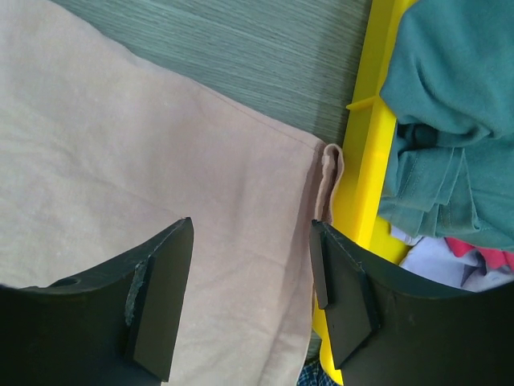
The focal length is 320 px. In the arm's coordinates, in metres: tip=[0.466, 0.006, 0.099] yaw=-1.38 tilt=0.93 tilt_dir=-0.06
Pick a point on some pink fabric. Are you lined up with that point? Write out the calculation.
Pink fabric: pixel (496, 259)
Where the gripper would land if lowered vertically: (218, 218)
Gap right in the picture: about 0.221 m
Gap up in the picture: about -0.032 m
Picture right, in the arm's axes = (cos(yaw), sin(yaw)) = (cos(-1.38), sin(-1.38)) = (0.190, -0.982)
Picture up, in the arm's axes = (-sin(yaw), cos(yaw)) = (0.982, 0.190)
Move = gap right * picture right + gap up * picture up = 0.221 * (0.190, -0.982) + (-0.032) * (0.982, 0.190) = (0.011, -0.223) m
Goal = tip + move = (0.466, 0.006) + (0.011, -0.223) = (0.477, -0.217) m
Distance to move = sqrt(0.011^2 + (-0.223)^2) = 0.223 m
Lined up (within 0.02 m)? 0.223 >= 0.02, so no
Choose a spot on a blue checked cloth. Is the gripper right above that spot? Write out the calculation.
Blue checked cloth: pixel (311, 371)
Where the gripper would land if lowered vertically: (218, 218)
Gap right in the picture: about 0.075 m
Gap up in the picture: about -0.120 m
Picture right, in the arm's axes = (cos(yaw), sin(yaw)) = (cos(-1.38), sin(-1.38)) = (0.190, -0.982)
Picture up, in the arm's axes = (-sin(yaw), cos(yaw)) = (0.982, 0.190)
Move = gap right * picture right + gap up * picture up = 0.075 * (0.190, -0.982) + (-0.120) * (0.982, 0.190) = (-0.104, -0.096) m
Goal = tip + move = (0.466, 0.006) + (-0.104, -0.096) = (0.362, -0.090) m
Distance to move = sqrt((-0.104)^2 + (-0.096)^2) = 0.142 m
Lined up (within 0.02 m)? 0.142 >= 0.02, so no
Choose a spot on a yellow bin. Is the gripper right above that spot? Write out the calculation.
Yellow bin: pixel (372, 122)
Where the gripper would land if lowered vertically: (218, 218)
Gap right in the picture: about 0.086 m
Gap up in the picture: about 0.064 m
Picture right, in the arm's axes = (cos(yaw), sin(yaw)) = (cos(-1.38), sin(-1.38)) = (0.190, -0.982)
Picture up, in the arm's axes = (-sin(yaw), cos(yaw)) = (0.982, 0.190)
Move = gap right * picture right + gap up * picture up = 0.086 * (0.190, -0.982) + 0.064 * (0.982, 0.190) = (0.079, -0.072) m
Goal = tip + move = (0.466, 0.006) + (0.079, -0.072) = (0.545, -0.066) m
Distance to move = sqrt(0.079^2 + (-0.072)^2) = 0.107 m
Lined up (within 0.02 m)? 0.107 >= 0.02, so no
